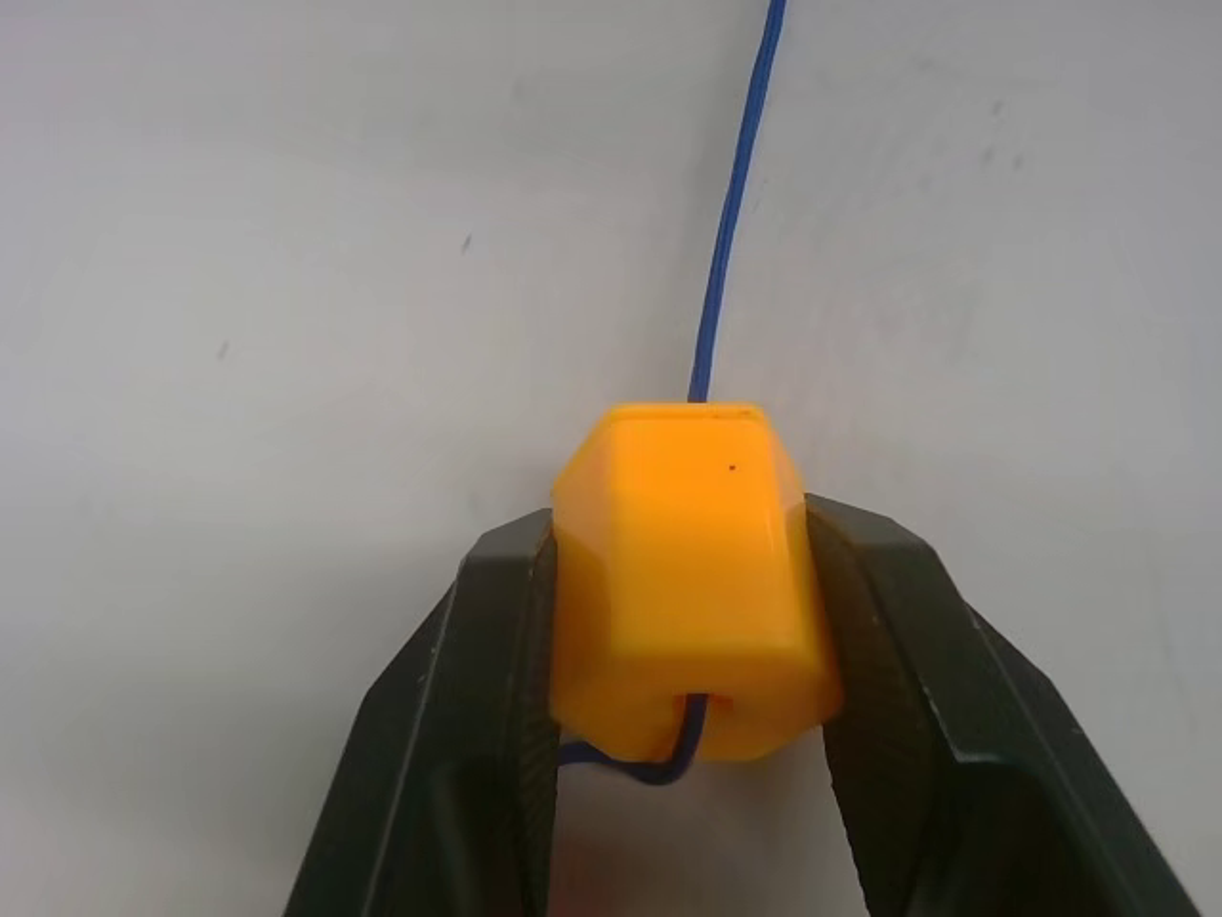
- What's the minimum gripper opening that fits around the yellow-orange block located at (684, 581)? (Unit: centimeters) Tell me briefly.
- Best guess: 2.8 cm.
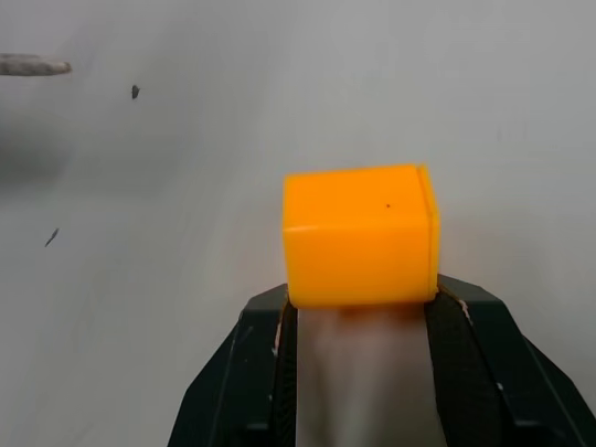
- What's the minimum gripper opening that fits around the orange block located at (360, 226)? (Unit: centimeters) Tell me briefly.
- Best guess: 2.9 cm.
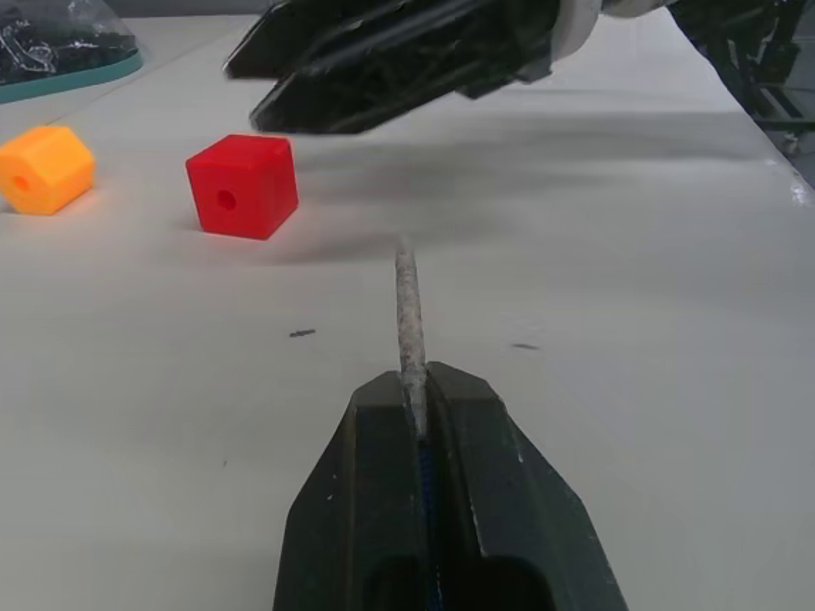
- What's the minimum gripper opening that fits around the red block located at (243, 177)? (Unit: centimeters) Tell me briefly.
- Best guess: 3.7 cm.
